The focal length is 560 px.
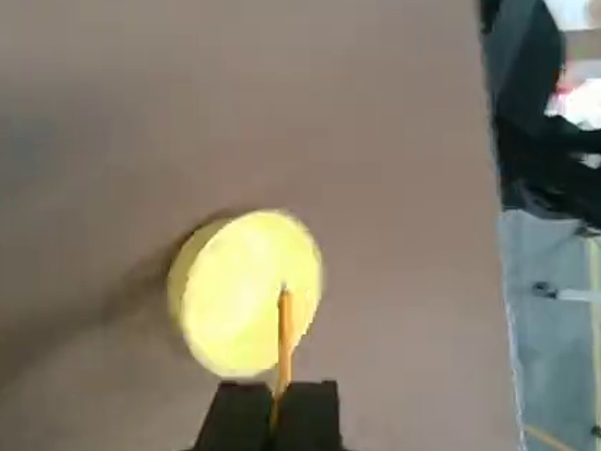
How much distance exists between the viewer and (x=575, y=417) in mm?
2908

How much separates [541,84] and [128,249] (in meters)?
1.123

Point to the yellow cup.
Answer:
[241, 293]

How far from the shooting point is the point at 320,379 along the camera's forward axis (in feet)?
1.685

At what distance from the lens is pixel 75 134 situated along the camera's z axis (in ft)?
1.114

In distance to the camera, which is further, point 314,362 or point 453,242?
point 453,242

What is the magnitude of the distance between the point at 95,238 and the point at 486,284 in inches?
19.36

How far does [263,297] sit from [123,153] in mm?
159

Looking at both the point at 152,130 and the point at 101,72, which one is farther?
the point at 152,130

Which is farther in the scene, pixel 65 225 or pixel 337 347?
pixel 337 347

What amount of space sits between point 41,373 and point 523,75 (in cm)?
111.9

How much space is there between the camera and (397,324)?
578mm

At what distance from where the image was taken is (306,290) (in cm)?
43.3

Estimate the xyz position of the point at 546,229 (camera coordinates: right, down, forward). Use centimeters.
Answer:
(105.2, 1.9, 234.8)

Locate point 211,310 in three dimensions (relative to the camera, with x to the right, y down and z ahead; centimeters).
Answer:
(-6.7, 6.4, 42.0)

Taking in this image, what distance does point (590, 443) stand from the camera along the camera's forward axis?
3082 millimetres

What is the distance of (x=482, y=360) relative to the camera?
0.710 meters

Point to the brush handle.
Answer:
(284, 343)

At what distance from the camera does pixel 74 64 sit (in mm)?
333
